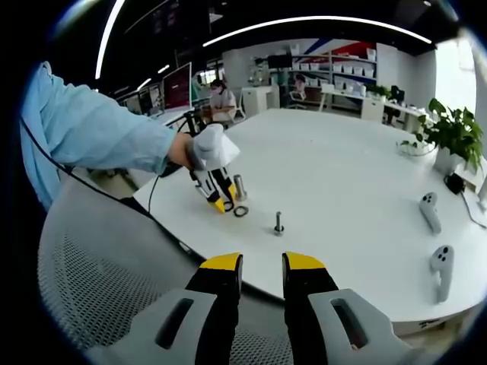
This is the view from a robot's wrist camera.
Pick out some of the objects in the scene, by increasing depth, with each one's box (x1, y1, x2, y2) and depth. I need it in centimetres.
metal bolt: [274, 211, 284, 236], 30.3 cm
metal ring: [234, 205, 249, 217], 37.7 cm
metal cylinder: [234, 174, 247, 202], 40.2 cm
white storage bin: [364, 68, 374, 78], 315.2 cm
white storage bin: [353, 66, 364, 76], 338.0 cm
white storage bin: [333, 63, 342, 72], 376.2 cm
white storage bin: [335, 81, 345, 91], 406.5 cm
white storage bin: [310, 63, 320, 71], 420.4 cm
white office chair: [288, 90, 307, 110], 437.9 cm

